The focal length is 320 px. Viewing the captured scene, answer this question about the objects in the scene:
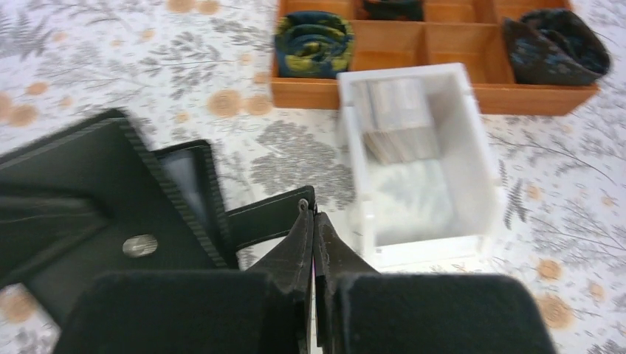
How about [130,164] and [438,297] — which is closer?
[438,297]

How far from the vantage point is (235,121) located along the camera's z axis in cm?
37.0

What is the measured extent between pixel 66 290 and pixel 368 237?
0.649 ft

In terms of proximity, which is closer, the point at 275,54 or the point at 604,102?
the point at 275,54

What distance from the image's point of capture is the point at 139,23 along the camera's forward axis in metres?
0.423

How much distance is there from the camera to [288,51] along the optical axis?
34.6cm

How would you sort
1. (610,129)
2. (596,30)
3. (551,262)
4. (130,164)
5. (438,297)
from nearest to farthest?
(438,297) < (130,164) < (551,262) < (610,129) < (596,30)

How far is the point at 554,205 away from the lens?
0.335 meters

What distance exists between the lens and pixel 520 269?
0.312 metres

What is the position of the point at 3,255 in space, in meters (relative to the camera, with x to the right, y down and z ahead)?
(-0.104, 0.025, 0.105)

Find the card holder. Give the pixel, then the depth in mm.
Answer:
(111,193), 119 mm

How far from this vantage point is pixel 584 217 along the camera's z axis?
33.1 cm

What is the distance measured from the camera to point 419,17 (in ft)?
1.182

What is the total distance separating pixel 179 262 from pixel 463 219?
0.278 meters

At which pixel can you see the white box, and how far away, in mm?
(475,151), 280 mm

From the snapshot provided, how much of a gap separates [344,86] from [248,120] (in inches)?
5.14

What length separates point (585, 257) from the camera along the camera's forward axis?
0.317 m

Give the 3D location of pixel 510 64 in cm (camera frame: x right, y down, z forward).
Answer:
(20.7, -12.4, 33.7)

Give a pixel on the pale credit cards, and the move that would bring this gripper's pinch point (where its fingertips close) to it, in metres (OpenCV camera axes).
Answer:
[394, 119], offset (0.069, -0.072, 0.130)

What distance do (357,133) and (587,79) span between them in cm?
23.7
